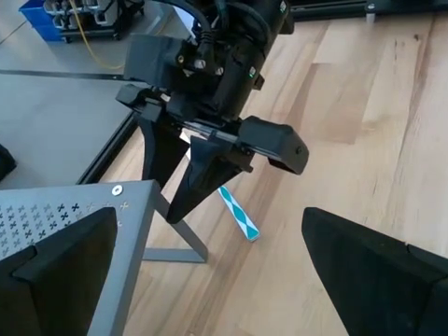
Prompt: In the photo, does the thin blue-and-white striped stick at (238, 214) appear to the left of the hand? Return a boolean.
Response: false

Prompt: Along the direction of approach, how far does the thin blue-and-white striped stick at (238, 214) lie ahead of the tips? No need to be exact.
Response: 22 centimeters

